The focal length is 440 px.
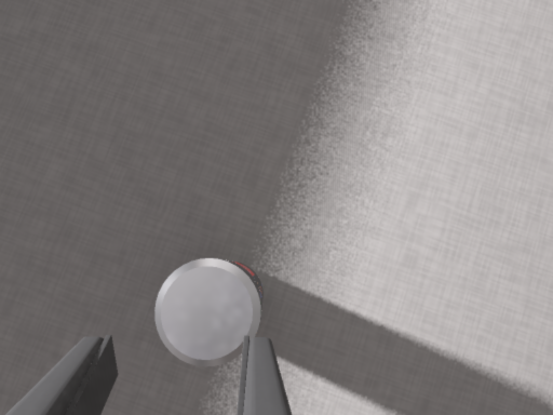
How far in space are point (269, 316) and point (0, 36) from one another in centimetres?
32.6

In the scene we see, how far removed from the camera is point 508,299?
13.89 inches

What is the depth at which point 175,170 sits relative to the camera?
1.186 feet

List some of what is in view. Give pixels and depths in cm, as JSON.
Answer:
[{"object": "can", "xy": [208, 310], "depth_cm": 21.6}]

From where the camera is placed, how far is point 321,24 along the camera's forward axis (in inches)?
14.99

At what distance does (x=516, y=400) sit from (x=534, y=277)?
97 millimetres

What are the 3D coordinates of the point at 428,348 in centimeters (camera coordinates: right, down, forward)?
(11.9, 11.1, 34.7)

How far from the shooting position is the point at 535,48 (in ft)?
1.252

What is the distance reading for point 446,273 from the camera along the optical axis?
35.5 centimetres

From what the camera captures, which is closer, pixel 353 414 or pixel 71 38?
pixel 353 414

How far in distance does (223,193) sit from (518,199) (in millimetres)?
244

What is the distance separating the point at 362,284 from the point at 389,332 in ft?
0.139

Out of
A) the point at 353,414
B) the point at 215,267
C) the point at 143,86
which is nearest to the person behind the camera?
the point at 215,267

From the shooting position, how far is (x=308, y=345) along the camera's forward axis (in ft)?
1.132

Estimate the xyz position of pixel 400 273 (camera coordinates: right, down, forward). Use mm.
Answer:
(99, 53, 354)

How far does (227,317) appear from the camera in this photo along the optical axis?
0.216 meters

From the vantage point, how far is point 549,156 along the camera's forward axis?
0.369 metres

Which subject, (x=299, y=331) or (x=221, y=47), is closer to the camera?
(x=299, y=331)
